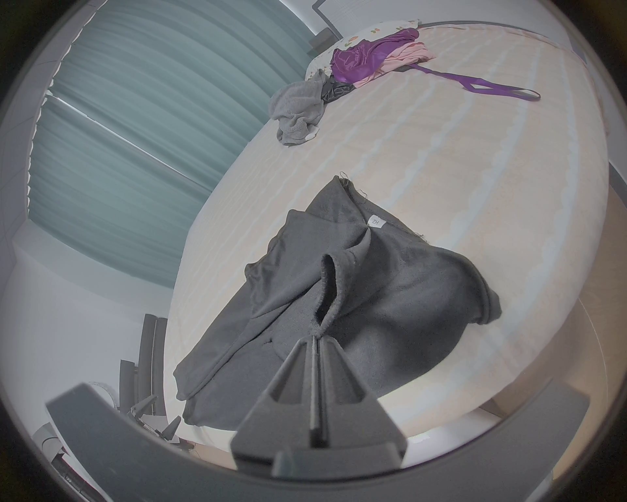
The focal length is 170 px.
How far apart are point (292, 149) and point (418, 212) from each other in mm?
372

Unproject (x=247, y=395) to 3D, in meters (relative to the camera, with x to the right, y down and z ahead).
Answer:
(-0.084, 0.186, 0.169)

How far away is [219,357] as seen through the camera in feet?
0.775

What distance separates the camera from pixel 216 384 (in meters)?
0.216

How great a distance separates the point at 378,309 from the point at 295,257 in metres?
0.126

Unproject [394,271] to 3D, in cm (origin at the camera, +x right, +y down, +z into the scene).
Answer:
(6.4, 1.6, 12.4)

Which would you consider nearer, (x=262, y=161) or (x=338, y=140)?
(x=338, y=140)

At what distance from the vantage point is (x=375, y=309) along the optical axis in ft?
0.404

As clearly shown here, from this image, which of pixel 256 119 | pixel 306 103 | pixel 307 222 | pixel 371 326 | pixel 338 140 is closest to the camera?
pixel 371 326

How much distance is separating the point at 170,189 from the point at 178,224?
0.424 m

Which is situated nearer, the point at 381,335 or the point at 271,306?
the point at 381,335

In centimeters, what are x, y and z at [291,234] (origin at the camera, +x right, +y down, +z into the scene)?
(-3.1, -2.3, 23.9)

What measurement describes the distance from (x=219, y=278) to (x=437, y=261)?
437 mm

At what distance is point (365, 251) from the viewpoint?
0.138m

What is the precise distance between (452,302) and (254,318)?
0.216 metres

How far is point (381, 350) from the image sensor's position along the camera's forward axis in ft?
0.343

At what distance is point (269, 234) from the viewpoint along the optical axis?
0.293 m

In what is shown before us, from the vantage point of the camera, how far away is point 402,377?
0.299 ft

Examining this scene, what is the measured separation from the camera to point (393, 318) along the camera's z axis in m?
0.112

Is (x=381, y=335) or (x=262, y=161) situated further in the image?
(x=262, y=161)

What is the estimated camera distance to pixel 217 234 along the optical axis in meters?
0.549

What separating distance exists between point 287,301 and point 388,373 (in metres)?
0.129

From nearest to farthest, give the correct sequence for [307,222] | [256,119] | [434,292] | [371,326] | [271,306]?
[434,292] < [371,326] < [271,306] < [307,222] < [256,119]
